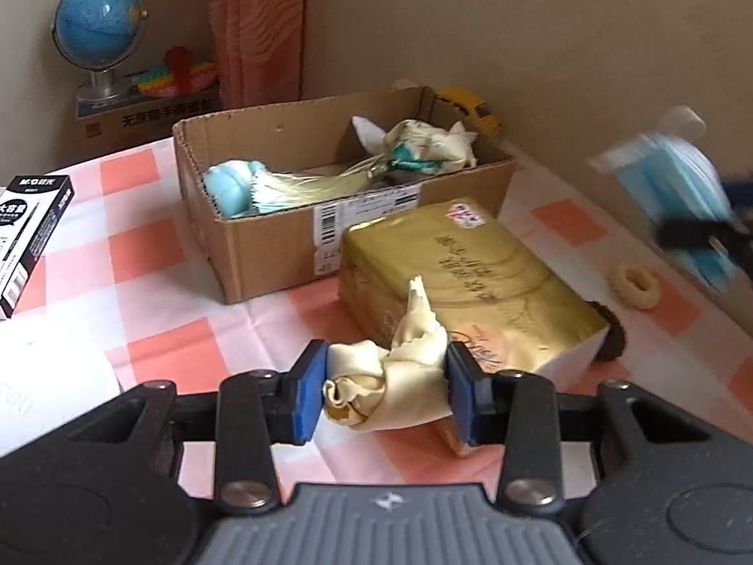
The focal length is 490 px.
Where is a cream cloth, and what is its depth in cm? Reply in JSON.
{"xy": [374, 388], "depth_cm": 13.9}
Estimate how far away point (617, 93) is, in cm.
40.4
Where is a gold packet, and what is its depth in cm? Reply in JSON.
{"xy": [496, 300], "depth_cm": 25.0}
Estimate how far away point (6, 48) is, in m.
0.84
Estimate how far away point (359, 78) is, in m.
0.78
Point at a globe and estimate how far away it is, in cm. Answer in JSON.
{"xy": [100, 15], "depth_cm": 80.7}
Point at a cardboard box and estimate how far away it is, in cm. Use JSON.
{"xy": [265, 253], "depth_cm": 29.1}
